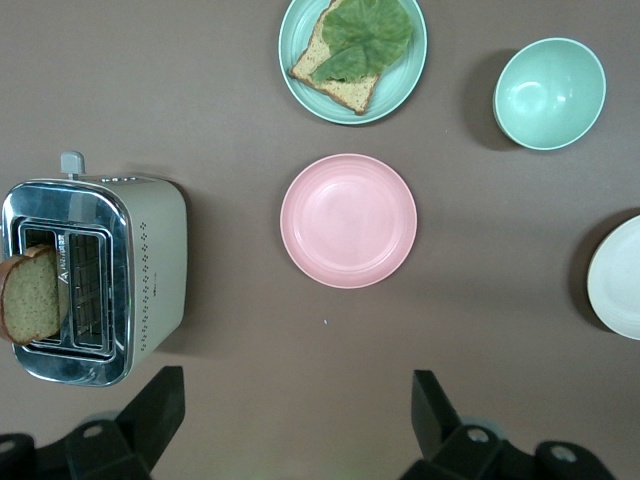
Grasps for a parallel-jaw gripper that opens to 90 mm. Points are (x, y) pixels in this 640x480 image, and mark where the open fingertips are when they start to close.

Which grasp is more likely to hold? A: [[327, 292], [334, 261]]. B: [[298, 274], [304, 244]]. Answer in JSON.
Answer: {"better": "A", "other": "slips"}

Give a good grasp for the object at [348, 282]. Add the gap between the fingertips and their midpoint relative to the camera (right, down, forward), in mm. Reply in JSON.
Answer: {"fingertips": [[289, 267], [314, 250]], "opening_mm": 48, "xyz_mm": [-33, 23, 598]}

